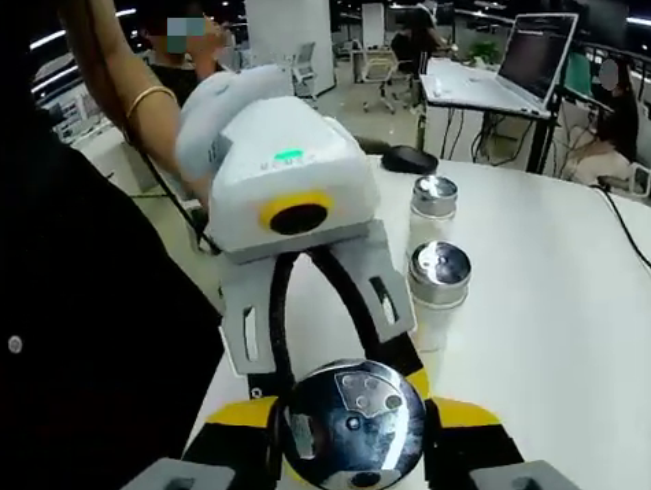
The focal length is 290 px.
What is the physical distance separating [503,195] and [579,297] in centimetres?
21.6

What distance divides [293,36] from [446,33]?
2.158m

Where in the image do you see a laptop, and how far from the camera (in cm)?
(535, 59), 41.9 cm

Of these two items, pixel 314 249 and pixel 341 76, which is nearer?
pixel 314 249

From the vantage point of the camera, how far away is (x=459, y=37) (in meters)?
3.012

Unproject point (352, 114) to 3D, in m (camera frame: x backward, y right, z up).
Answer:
(-3.286, 0.305, 1.606)

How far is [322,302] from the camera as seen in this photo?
281 millimetres

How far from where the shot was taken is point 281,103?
0.106 metres

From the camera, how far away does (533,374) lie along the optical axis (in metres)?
0.186

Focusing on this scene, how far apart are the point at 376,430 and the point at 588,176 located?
204.9 cm

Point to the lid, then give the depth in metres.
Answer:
(354, 426), 0.088 metres

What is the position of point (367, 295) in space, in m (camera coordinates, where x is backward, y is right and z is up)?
(-0.145, 0.022, -0.026)

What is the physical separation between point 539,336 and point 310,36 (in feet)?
14.899

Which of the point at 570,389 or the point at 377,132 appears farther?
the point at 377,132

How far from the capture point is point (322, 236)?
139 mm

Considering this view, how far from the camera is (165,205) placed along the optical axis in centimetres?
235.2

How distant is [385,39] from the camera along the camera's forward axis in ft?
13.273

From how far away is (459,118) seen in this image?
889 mm

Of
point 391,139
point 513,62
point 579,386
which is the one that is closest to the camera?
point 579,386
